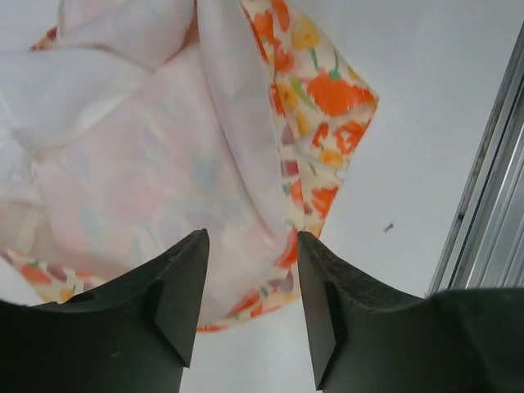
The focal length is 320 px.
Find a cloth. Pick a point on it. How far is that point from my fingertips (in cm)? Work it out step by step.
Where the fingertips would meet: pixel (251, 236), depth: about 14.9 cm
Cloth: pixel (242, 122), depth: about 24.4 cm
Ahead = object depth - fingertip depth = 24.4 - 14.9 = 9.5 cm
Right of the fingertips: about -1.1 cm
Down from the fingertips: about -7.6 cm
Distance = sqrt(ahead^2 + right^2 + down^2) = sqrt(9.5^2 + (-1.1)^2 + (-7.6)^2) = 12.2 cm
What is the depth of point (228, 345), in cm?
33.2
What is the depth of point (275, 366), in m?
0.343
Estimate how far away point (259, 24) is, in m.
0.267
